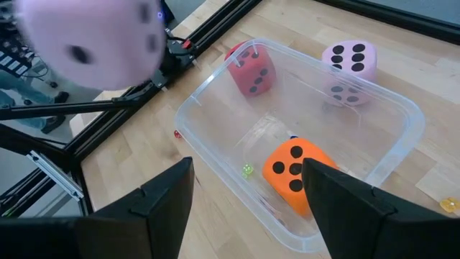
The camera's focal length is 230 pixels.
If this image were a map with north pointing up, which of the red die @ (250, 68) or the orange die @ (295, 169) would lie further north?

the red die

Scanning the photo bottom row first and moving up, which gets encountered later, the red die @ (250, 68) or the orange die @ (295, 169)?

the red die

